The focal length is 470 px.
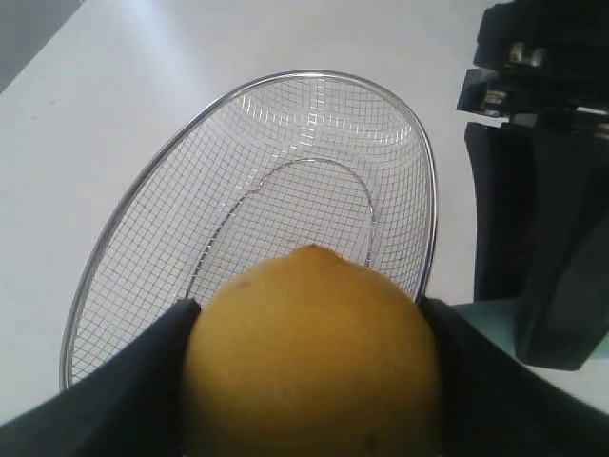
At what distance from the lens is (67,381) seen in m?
0.266

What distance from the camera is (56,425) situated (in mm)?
66

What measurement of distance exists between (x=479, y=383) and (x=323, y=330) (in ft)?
0.091

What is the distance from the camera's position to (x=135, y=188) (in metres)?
0.335

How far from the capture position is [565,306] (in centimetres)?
12.4

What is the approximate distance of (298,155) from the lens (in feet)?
1.302

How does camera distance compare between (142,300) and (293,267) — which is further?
(142,300)

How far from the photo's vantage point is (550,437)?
0.206ft

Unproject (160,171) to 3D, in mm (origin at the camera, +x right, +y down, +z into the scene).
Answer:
(-108, -27, 355)

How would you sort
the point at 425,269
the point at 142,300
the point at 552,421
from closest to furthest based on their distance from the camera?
the point at 552,421 < the point at 425,269 < the point at 142,300

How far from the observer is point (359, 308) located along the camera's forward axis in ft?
0.285

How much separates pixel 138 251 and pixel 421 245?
0.652 ft

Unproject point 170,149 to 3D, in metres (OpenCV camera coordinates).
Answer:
(-0.100, -0.044, 0.354)

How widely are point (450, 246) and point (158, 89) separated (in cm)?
32.8

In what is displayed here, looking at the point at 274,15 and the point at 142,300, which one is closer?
the point at 142,300

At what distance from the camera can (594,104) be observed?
0.401 ft

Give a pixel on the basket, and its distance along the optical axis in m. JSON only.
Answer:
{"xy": [314, 73], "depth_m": 0.365}

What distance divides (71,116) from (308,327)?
480 millimetres
